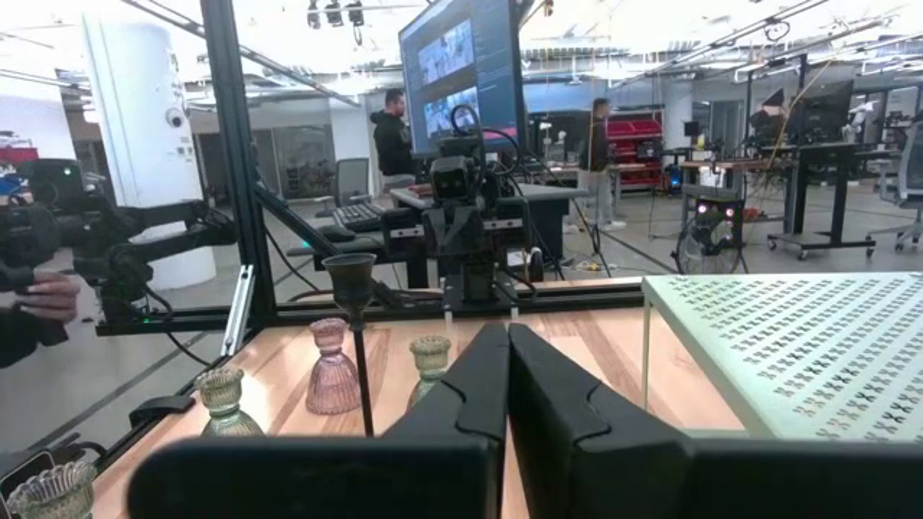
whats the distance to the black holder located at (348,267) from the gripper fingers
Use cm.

17.6 cm

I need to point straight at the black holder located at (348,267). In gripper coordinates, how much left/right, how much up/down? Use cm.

left: 7.7 cm, down: 4.1 cm

